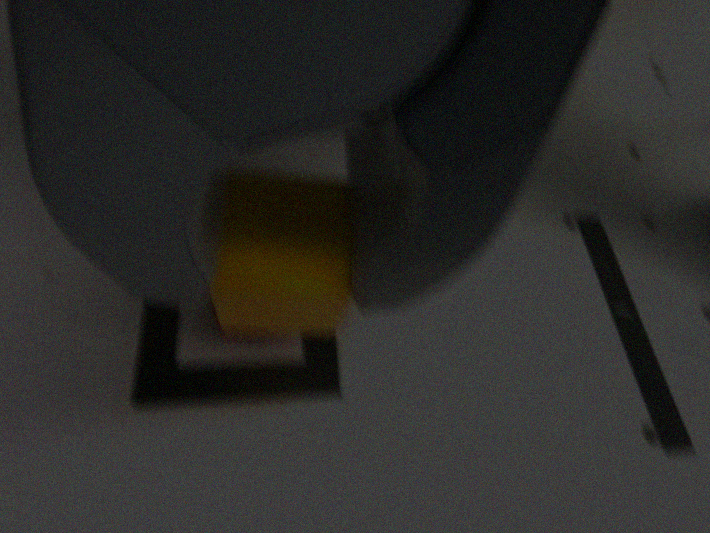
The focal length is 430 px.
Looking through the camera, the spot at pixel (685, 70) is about 40 cm away.
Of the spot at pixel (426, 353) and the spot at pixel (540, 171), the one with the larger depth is the spot at pixel (540, 171).
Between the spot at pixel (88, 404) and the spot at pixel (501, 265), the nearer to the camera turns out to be the spot at pixel (88, 404).
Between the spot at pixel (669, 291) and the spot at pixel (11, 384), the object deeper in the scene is the spot at pixel (669, 291).
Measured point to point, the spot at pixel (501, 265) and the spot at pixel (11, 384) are 26 cm apart.
